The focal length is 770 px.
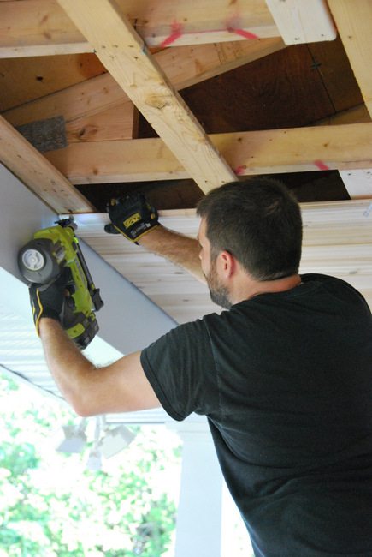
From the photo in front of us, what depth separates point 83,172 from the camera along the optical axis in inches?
113

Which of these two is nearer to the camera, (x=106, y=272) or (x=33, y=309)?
(x=33, y=309)

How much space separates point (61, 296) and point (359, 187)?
1.17 m

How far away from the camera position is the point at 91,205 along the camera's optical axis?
3.09m

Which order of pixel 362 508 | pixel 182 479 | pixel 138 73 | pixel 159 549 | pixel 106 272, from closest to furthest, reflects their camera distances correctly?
pixel 362 508 < pixel 138 73 < pixel 106 272 < pixel 182 479 < pixel 159 549

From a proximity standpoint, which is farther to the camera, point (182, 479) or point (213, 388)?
point (182, 479)

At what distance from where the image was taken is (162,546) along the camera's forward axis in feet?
45.8

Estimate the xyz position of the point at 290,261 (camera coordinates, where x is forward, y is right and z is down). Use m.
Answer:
(2.06, 0.28, -0.04)

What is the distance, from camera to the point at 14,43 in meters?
2.21

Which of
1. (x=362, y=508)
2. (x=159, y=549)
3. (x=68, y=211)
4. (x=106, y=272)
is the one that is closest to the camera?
(x=362, y=508)

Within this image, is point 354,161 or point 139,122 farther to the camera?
point 139,122

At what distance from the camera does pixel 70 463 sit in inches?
542

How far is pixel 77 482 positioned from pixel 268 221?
12.5 metres

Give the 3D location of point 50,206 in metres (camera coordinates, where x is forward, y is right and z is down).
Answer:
(3.12, -0.54, -0.29)

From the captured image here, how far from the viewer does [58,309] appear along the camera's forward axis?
99.7 inches

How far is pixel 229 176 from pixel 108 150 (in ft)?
1.51

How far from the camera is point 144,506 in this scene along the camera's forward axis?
1392 cm

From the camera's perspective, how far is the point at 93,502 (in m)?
13.7

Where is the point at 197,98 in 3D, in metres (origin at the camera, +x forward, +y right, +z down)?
(3.18, 0.05, -0.74)

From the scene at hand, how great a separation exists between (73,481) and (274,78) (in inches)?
463

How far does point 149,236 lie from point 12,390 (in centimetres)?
1176

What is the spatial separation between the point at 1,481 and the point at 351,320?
489 inches

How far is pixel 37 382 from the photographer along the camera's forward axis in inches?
224
